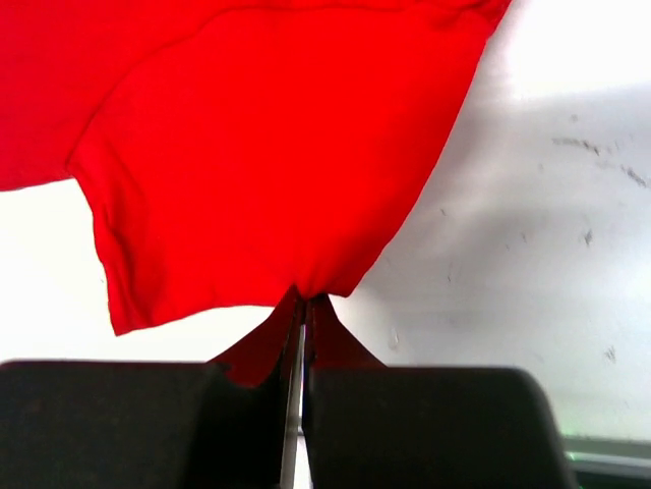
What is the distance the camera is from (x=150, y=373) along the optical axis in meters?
0.033

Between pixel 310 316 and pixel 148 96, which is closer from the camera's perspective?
pixel 310 316

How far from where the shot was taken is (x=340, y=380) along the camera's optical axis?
1.30 inches

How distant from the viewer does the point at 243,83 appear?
0.159 meters

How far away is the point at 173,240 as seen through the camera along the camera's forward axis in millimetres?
203

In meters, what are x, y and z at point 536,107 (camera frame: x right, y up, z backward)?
(0.073, 0.049, -0.136)

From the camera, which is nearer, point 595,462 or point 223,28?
point 223,28

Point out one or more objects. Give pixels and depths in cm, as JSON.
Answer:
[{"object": "sleeve", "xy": [264, 193], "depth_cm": 17.4}]

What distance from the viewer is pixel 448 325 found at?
185 millimetres

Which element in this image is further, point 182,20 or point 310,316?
point 182,20

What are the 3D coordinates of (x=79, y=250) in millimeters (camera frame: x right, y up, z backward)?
(-148, 0, -237)

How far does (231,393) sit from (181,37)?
0.164 meters

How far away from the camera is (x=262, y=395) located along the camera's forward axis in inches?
1.77

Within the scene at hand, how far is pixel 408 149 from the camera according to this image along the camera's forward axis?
5.81 inches

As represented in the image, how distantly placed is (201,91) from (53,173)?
0.351 ft

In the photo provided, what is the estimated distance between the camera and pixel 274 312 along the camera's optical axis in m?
0.113

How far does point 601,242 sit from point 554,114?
0.052m

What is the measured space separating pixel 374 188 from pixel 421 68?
0.045 m
